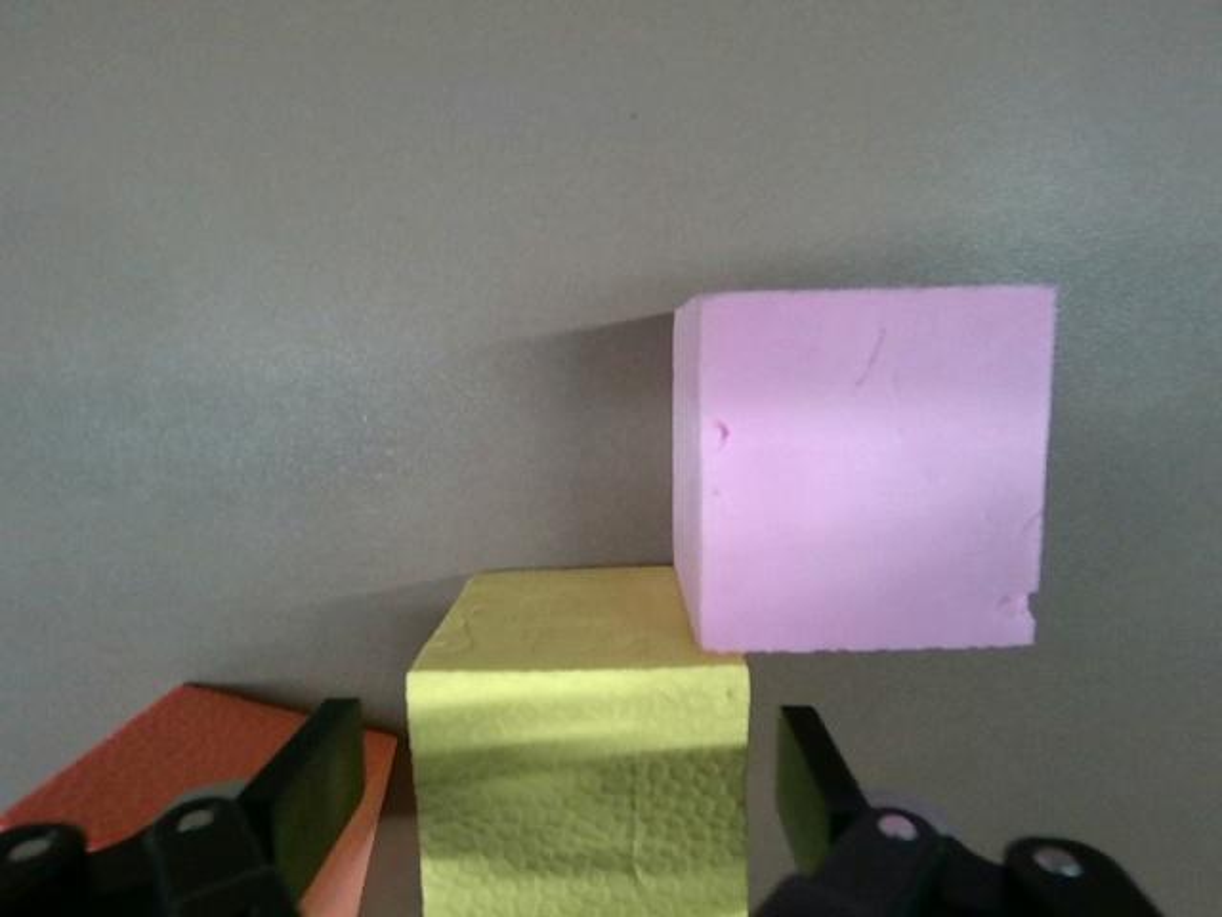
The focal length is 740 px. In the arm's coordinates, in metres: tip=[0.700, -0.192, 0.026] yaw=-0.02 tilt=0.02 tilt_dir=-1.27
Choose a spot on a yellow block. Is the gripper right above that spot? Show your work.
Yellow block: at (577, 763)
Spot straight below the gripper: (570, 746)
Gap right in the image ~ 0.004 m
Gap up in the image ~ 0.013 m (as if seen from straight overhead; perspective puts the point's pixel below the landing spot)
Image right, in the arm's axes = (cos(yaw), sin(yaw)) = (cos(-0.02), sin(-0.02)) = (1.000, -0.020)
Image up, in the arm's axes = (-sin(yaw), cos(yaw)) = (0.020, 1.000)
Move = gap right * image right + gap up * image up = 0.004 * (1.000, -0.020) + 0.013 * (0.020, 1.000) = (0.004, 0.013) m
New position = tip + move = (0.700, -0.192) + (0.004, 0.013) = (0.704, -0.179) m
Length of the move = sqrt(0.004**2 + 0.013**2) = 0.014 m
Lined up (within 0.02 m)? 0.014 < 0.02, so yes
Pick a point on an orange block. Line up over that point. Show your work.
Orange block: at (189, 763)
Spot straight below the gripper: (570, 746)
Gap right in the image ~ -0.085 m
Gap up in the image ~ -0.003 m
Image right, in the arm's axes = (cos(yaw), sin(yaw)) = (cos(-0.02), sin(-0.02)) = (1.000, -0.020)
Image up, in the arm's axes = (-sin(yaw), cos(yaw)) = (0.020, 1.000)
Move = gap right * image right + gap up * image up = -0.085 * (1.000, -0.020) + (-0.003) * (0.020, 1.000) = (-0.085, -0.001) m
New position = tip + move = (0.700, -0.192) + (-0.085, -0.001) = (0.615, -0.193) m
Length of the move = sqrt((-0.085)**2 + (-0.001)**2) = 0.085 m
Lined up to begin with (within 0.02 m)? 0.085 >= 0.02, so no
